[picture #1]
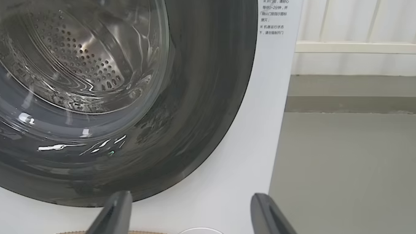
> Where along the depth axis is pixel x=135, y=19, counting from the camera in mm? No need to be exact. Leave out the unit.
384
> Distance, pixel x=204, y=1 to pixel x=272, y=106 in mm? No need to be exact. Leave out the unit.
159
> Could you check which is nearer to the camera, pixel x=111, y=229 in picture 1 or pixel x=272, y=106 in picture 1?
pixel x=111, y=229 in picture 1
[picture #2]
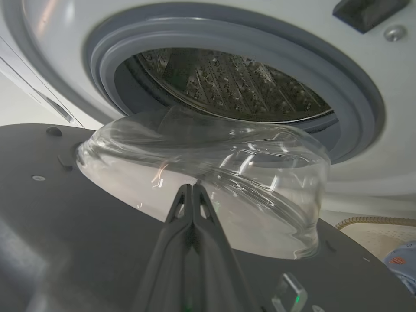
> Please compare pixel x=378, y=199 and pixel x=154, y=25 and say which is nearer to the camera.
pixel x=154, y=25
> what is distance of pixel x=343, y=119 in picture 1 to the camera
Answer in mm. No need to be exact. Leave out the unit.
1140
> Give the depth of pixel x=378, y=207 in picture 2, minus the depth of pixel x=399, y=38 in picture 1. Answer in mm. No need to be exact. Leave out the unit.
-865
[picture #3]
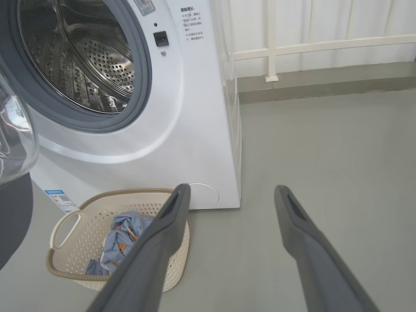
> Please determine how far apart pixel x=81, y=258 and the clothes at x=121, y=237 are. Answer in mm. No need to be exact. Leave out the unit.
130
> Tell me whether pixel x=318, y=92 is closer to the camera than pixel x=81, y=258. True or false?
False
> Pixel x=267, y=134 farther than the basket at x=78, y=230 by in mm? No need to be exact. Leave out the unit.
340
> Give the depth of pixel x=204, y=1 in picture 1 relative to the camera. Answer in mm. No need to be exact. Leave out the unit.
316
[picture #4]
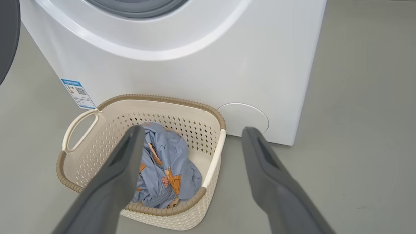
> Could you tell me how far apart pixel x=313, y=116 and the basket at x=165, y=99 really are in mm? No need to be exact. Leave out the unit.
331
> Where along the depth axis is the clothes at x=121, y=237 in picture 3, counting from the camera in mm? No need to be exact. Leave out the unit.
478
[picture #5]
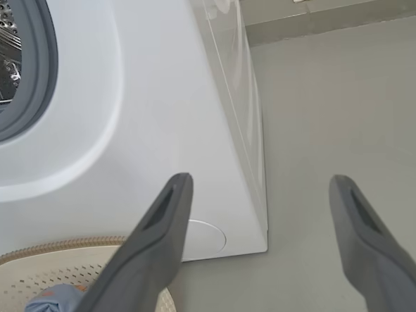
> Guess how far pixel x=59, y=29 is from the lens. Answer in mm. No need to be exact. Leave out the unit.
313
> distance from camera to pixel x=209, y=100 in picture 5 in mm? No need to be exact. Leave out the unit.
330
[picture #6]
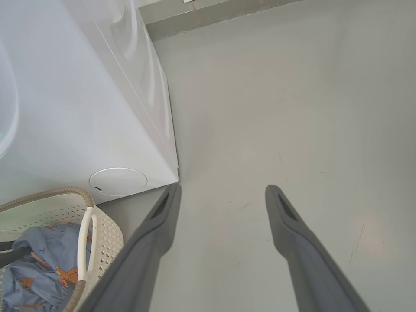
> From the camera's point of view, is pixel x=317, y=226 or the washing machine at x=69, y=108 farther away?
pixel x=317, y=226
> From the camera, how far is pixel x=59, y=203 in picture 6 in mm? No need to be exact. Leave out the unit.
390
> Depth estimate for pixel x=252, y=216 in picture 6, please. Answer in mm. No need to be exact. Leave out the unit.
403
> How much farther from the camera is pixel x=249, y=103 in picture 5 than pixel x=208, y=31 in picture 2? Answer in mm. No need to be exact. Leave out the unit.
390
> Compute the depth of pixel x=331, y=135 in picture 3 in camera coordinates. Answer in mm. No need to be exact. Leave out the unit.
771
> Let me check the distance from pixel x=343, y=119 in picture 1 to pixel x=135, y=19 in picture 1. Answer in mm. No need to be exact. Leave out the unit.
955
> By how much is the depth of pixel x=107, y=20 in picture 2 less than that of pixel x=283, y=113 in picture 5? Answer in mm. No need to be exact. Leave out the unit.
593
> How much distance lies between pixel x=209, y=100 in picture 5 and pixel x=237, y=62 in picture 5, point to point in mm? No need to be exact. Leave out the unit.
164
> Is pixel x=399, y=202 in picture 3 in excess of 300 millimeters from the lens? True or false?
True
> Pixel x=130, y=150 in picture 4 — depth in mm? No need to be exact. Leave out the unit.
85
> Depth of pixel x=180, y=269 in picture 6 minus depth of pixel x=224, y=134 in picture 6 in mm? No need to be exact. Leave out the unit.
-153
